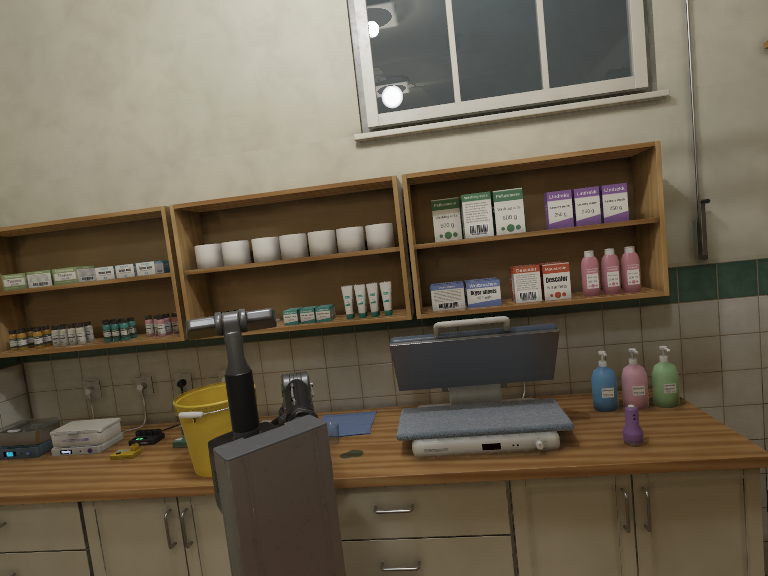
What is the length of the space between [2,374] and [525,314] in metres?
2.408

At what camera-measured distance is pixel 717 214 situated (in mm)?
1856

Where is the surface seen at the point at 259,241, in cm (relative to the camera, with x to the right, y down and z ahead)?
(-50.8, -19.0, 188.6)

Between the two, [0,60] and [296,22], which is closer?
[296,22]

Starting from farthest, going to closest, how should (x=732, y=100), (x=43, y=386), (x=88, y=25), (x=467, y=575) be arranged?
(x=43, y=386) > (x=88, y=25) > (x=732, y=100) > (x=467, y=575)

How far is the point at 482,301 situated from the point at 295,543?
3.663 ft

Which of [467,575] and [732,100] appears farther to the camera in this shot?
[732,100]

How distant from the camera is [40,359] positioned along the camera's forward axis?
2251 millimetres

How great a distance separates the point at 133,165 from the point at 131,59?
1.522 ft

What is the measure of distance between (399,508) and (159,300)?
56.23 inches

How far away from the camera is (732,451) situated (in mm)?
1362

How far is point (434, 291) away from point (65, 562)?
5.435 feet

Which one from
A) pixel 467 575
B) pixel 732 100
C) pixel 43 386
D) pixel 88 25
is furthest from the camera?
pixel 43 386

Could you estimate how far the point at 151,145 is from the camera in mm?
2091

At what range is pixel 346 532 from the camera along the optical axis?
1514mm

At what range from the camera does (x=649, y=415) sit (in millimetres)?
1677

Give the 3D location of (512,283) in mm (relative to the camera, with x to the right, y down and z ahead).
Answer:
(509, -18, 1830)

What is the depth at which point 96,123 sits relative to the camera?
2.110m

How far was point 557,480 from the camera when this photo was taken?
1420mm

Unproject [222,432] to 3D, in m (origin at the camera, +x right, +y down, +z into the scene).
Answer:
(-0.543, 0.486, 1.553)

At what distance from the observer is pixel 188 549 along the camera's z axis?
1585 millimetres

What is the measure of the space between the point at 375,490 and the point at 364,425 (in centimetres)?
40.5

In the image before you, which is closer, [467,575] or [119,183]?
[467,575]
